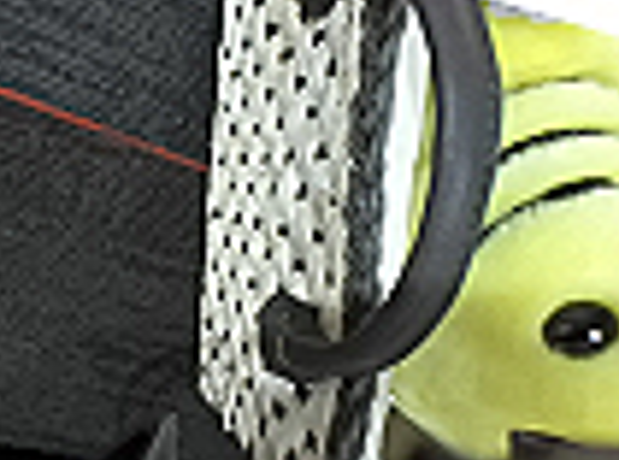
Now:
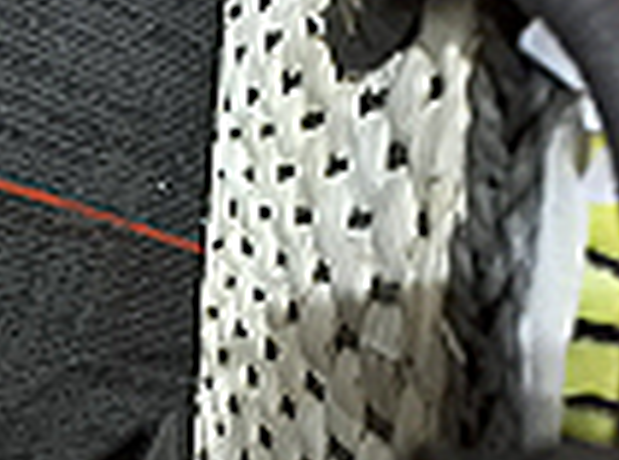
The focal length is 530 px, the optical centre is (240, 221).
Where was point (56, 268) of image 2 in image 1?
[98, 179]
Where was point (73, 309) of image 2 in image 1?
[110, 210]
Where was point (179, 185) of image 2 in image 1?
[189, 117]
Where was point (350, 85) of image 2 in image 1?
[304, 32]
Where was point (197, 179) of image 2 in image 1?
[202, 112]
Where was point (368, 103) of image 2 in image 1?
[318, 37]
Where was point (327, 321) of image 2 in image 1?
[291, 187]
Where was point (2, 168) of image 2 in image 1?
[59, 101]
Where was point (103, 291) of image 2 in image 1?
[131, 198]
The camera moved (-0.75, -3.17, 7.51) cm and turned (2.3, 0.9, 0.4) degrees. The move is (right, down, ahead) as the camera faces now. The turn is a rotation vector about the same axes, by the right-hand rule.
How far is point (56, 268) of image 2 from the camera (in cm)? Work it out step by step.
Same point in image 1: (98, 179)
Lens distortion: small
Corrected for the turn = (98, 179) rotated by (-2.3, -0.9, -0.4) degrees = (89, 201)
Disparity in y = 201 - 268 = -67 px
Pixels from centre = 201 - 221 = -20 px
Depth = (focal length * move down - pixels from centre * move ahead) / disparity = (530 * (-3.17) - (-20) * 7.51) / (-67) = (-1680.1 - (-150.2)) / (-67) = -1529.9 / (-67) = 22.8 cm
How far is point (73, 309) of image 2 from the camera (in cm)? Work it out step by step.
Same point in image 1: (110, 210)
Lens distortion: small
Corrected for the turn = (110, 210) rotated by (-2.3, -0.9, -0.4) degrees = (101, 232)
Disparity in y = 232 - 309 = -77 px
Pixels from centre = 232 - 221 = 11 px
Depth = (focal length * move down - pixels from centre * move ahead) / disparity = (530 * (-3.17) - 11 * 7.51) / (-77) = (-1680.1 - 82.61) / (-77) = -1762.71 / (-77) = 22.9 cm
